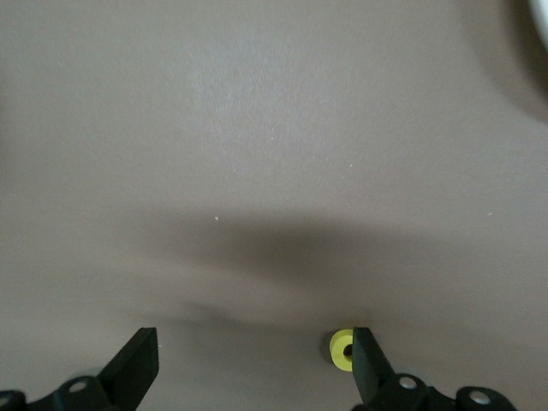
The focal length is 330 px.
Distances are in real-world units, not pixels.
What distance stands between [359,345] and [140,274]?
136mm

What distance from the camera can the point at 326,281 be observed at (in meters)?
0.204

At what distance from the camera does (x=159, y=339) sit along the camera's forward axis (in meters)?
0.208

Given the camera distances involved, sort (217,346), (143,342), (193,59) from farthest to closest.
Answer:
(217,346)
(193,59)
(143,342)

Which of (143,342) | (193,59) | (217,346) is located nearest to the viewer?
(143,342)

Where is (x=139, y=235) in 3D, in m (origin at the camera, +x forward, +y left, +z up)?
(0.200, 0.083, -0.016)

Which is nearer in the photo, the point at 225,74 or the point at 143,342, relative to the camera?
the point at 143,342

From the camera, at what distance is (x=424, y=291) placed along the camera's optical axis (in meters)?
0.204

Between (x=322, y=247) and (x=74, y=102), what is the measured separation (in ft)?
0.554

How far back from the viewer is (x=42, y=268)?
0.203 m

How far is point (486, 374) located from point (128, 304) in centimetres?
23.2

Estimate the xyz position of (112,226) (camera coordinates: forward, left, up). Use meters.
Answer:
(0.199, 0.099, -0.010)

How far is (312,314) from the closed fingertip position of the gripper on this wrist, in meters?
0.053

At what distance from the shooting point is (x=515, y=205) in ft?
0.649

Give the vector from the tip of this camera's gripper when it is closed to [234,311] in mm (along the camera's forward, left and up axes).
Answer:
(42, 16, -1)

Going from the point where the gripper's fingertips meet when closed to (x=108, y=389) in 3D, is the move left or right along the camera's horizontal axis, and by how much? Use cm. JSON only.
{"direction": "left", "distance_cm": 4.6}

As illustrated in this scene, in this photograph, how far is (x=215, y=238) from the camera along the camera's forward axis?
0.200 m

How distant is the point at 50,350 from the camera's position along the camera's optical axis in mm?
209

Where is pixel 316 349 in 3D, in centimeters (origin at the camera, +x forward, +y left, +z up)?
(20.9, -2.5, -8.9)

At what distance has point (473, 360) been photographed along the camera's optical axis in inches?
8.27

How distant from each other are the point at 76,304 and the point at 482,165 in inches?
10.27

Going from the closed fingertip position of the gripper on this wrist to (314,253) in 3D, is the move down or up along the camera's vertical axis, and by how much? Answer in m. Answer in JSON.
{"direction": "up", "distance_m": 0.035}

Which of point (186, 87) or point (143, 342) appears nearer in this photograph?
point (143, 342)

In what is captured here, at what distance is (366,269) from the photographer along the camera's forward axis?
203 mm

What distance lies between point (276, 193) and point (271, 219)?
1.6 centimetres

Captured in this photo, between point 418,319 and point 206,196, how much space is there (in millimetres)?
151

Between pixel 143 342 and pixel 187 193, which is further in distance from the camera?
pixel 187 193
